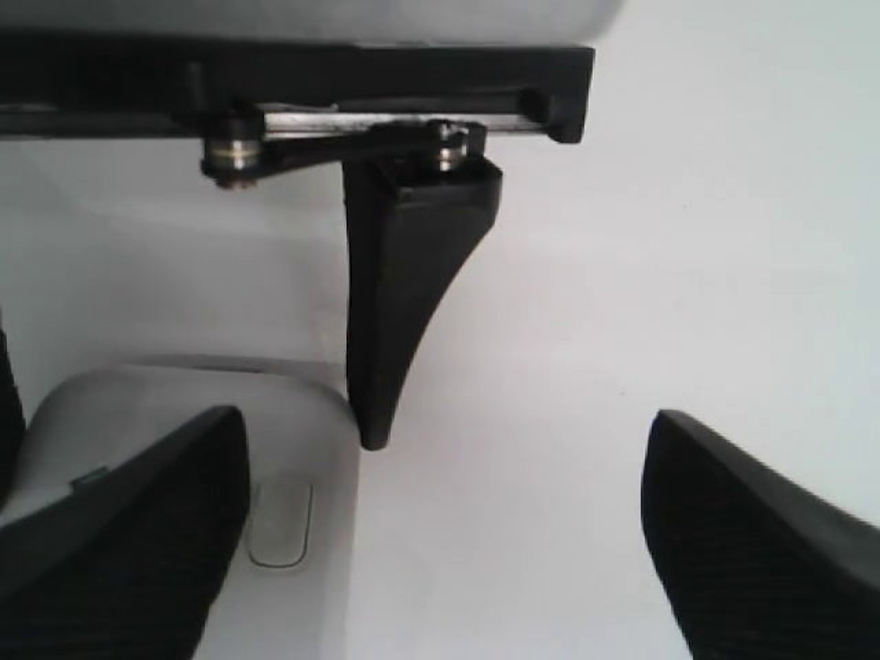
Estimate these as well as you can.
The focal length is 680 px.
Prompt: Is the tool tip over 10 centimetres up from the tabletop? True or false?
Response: false

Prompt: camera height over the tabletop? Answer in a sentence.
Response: The camera is at 17.8 centimetres.

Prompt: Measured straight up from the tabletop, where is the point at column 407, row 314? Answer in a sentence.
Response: Its height is 5.4 centimetres.

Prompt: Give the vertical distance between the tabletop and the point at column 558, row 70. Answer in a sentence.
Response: It's 8.0 centimetres up.

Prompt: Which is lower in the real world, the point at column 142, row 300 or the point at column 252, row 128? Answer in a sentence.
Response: It's the point at column 142, row 300.

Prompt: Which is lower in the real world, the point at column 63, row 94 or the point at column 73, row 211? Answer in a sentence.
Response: The point at column 73, row 211 is lower.

